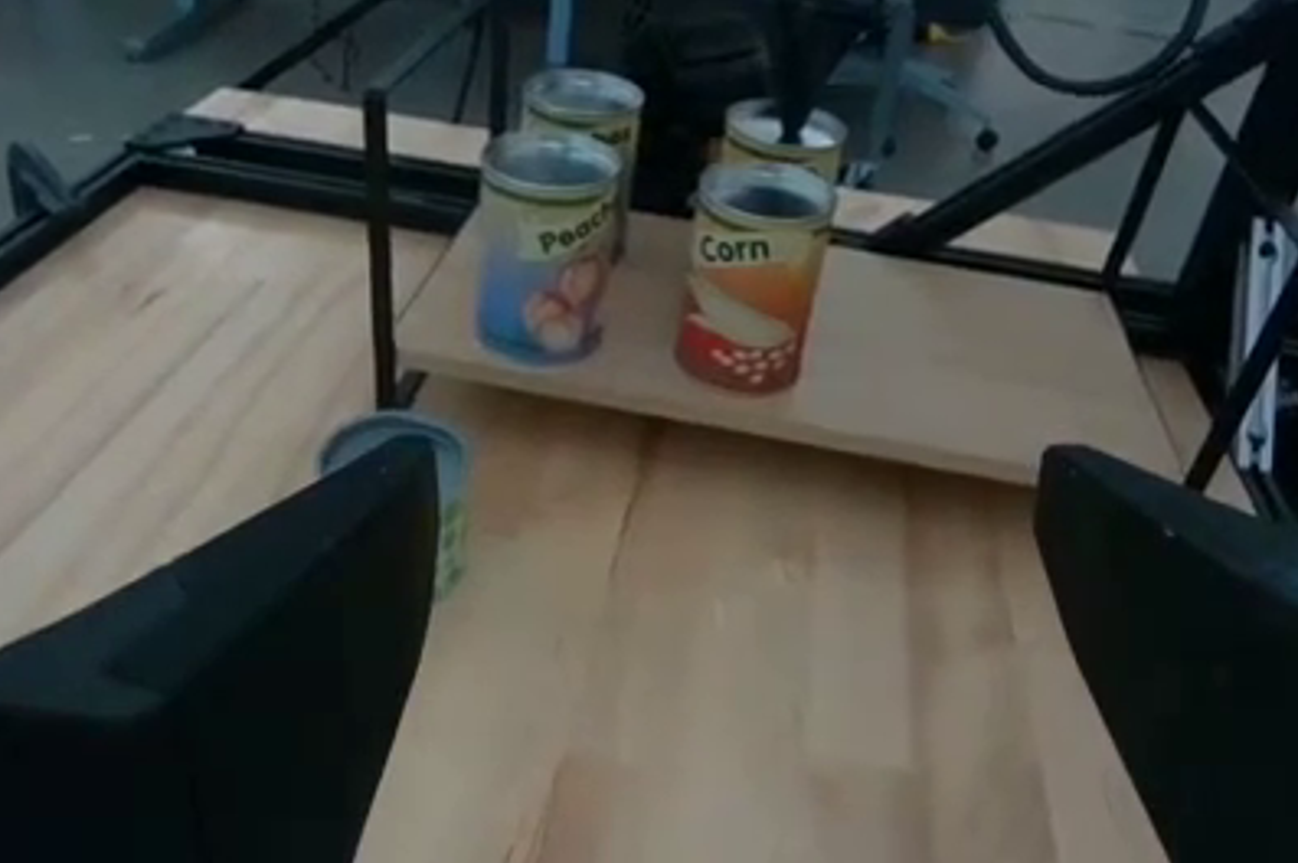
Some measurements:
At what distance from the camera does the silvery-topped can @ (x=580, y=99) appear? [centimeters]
The distance from the camera to the silvery-topped can @ (x=580, y=99) is 57.5 cm.
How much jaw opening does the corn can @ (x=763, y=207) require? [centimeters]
The corn can @ (x=763, y=207) is roughly 6.0 cm across.
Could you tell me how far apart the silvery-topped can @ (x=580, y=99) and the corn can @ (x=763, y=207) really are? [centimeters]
The distance separating the silvery-topped can @ (x=580, y=99) and the corn can @ (x=763, y=207) is roughly 13.7 cm.
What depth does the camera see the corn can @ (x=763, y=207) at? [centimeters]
The corn can @ (x=763, y=207) appears at a camera distance of 49.8 cm.
